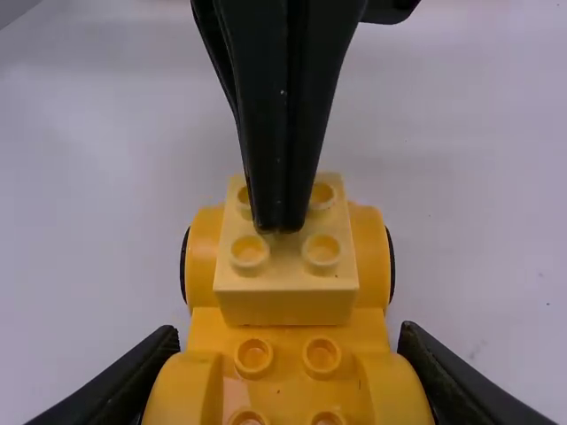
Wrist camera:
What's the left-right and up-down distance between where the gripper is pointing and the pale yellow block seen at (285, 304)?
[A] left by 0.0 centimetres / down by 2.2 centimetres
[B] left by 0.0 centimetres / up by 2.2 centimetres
B

